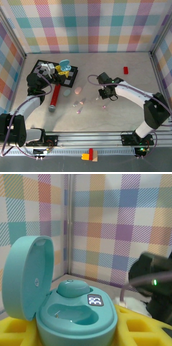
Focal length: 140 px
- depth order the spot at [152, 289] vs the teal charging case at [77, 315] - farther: the spot at [152, 289]
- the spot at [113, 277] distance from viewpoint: 0.88 m
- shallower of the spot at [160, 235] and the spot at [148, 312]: the spot at [148, 312]
